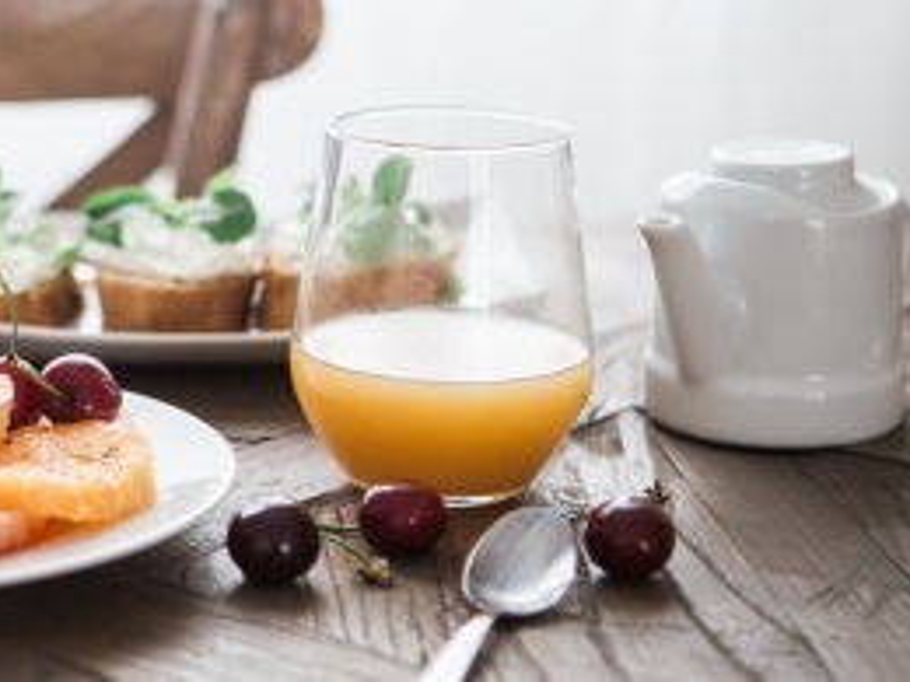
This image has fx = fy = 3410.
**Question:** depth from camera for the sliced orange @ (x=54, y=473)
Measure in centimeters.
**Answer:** 98.9 centimeters

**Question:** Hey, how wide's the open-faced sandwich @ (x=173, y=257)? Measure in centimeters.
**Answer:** 6.6 centimeters

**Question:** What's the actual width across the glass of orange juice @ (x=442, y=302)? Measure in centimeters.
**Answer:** 8.8 centimeters

